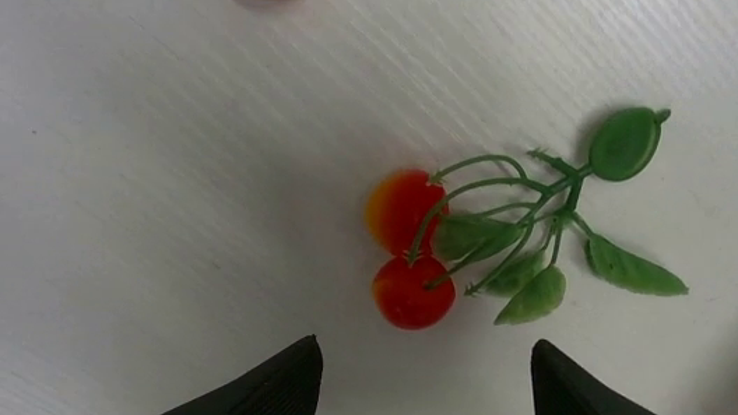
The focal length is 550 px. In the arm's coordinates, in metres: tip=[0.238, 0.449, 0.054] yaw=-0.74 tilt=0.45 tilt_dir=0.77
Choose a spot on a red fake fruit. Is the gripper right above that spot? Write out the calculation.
Red fake fruit: pixel (411, 305)
Going straight down, the gripper lands at: (425, 305)
Gap right in the image ≈ -0.004 m
Gap up in the image ≈ 0.000 m
Image right, in the arm's axes = (cos(yaw), sin(yaw)) = (cos(-0.74), sin(-0.74)) = (0.738, -0.674)
Image up, in the arm's axes = (-sin(yaw), cos(yaw)) = (0.674, 0.738)
Move = gap right × image right + gap up × image up = -0.004 × (0.738, -0.674) + 0.000 × (0.674, 0.738) = (-0.003, 0.003) m
New position = tip + move = (0.238, 0.449) + (-0.003, 0.003) = (0.235, 0.452) m
Distance to move = √((-0.003)² + 0.003²) = 0.004 m
Lined up (within 0.02 m)? 0.004 < 0.02, so yes
